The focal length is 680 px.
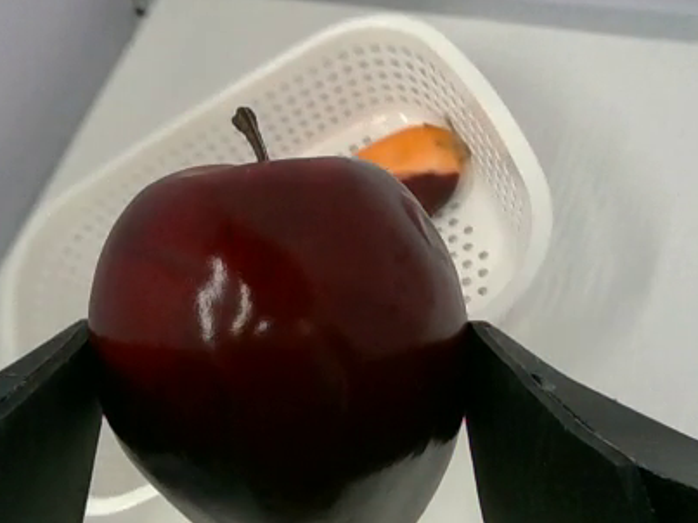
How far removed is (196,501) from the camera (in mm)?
120

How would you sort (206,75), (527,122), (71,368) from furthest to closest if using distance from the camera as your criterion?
(206,75), (527,122), (71,368)

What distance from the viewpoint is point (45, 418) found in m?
0.10

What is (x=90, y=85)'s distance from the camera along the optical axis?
73.1 centimetres

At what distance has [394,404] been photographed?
0.376ft

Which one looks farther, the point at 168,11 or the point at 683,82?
the point at 168,11

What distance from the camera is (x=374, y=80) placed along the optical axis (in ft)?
1.60

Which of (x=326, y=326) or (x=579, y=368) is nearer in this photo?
(x=326, y=326)

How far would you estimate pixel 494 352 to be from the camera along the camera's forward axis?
0.13m

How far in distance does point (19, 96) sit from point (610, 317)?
0.58 meters

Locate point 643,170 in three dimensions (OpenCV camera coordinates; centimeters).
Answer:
(18.6, -5.8, 44.0)

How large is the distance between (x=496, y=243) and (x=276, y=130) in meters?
0.18

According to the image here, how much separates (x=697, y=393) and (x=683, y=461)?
34.0 cm

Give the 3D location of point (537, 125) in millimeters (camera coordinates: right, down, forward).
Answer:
(130, -94, 477)

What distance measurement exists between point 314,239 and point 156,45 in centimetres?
60.6

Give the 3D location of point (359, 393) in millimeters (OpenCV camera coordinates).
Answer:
(2, 21, 111)

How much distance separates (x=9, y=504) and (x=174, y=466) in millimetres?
31

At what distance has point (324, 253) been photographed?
0.368 ft

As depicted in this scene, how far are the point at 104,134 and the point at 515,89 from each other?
37.6 centimetres

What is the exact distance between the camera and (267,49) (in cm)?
59.6

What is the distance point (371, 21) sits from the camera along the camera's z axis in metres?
0.45

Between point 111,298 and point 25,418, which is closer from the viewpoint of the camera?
point 25,418

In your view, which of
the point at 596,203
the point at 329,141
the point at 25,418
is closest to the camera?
the point at 25,418
